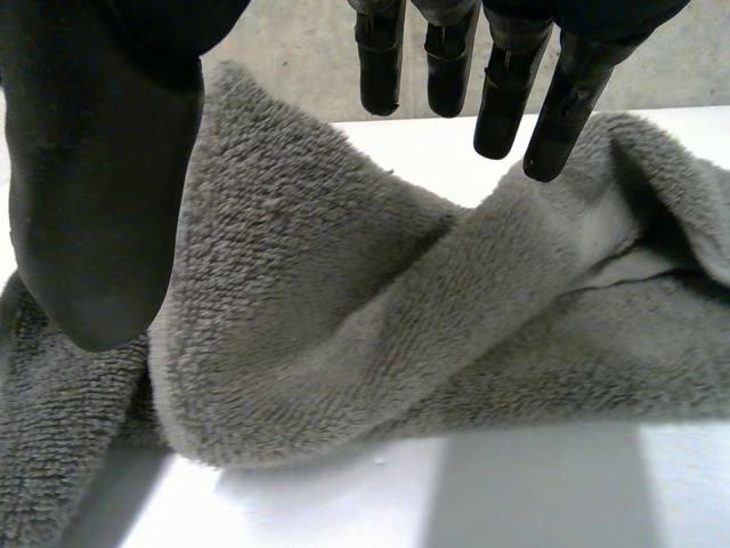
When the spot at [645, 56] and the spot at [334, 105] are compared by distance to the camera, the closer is the spot at [645, 56].
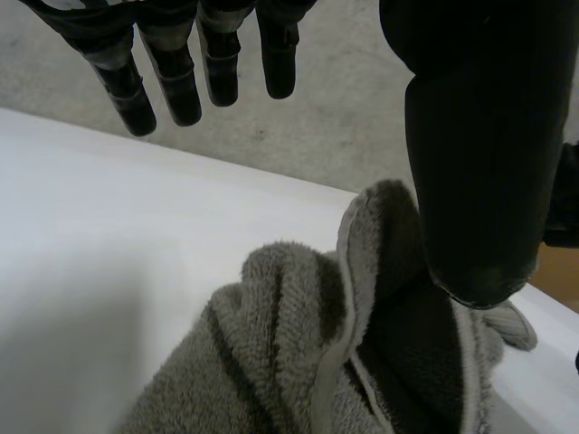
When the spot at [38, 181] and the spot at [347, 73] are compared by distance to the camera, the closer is the spot at [38, 181].
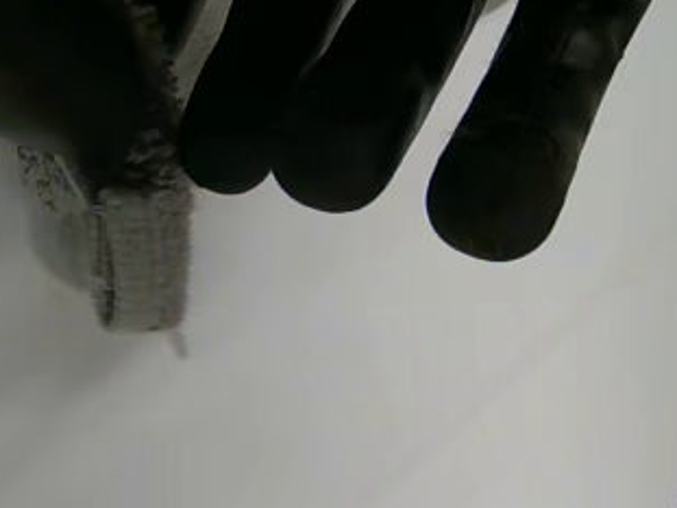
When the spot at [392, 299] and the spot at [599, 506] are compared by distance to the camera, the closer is the spot at [392, 299].
